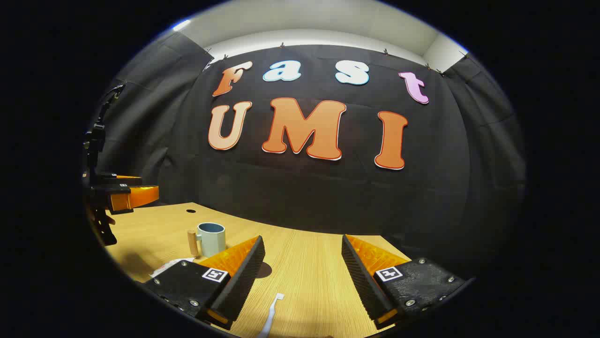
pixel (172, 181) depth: 26 inches
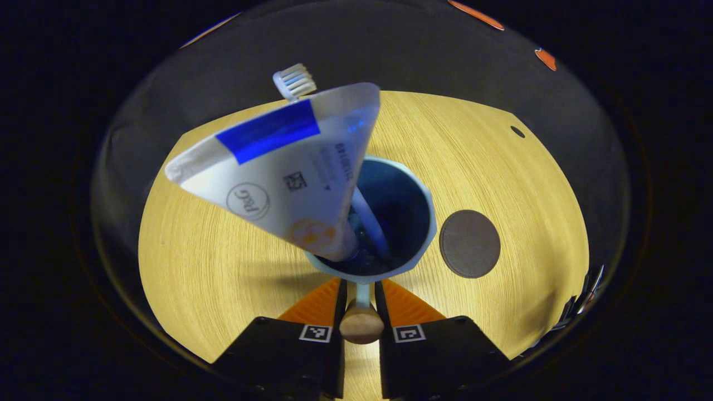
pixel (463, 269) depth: 8 inches
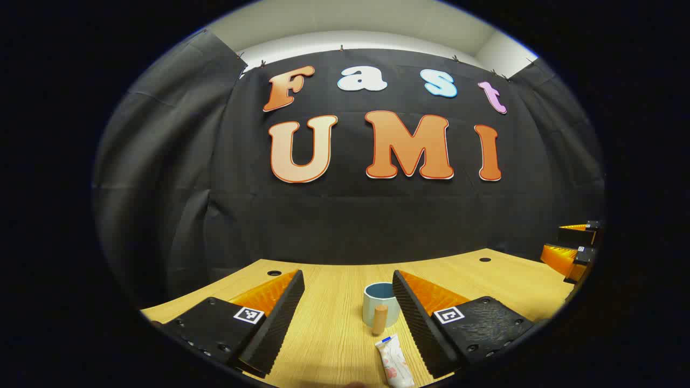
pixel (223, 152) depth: 29 inches
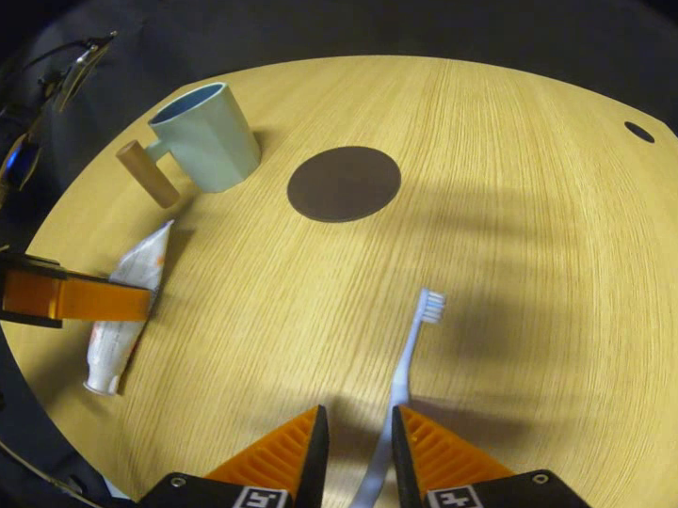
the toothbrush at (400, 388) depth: 6 inches
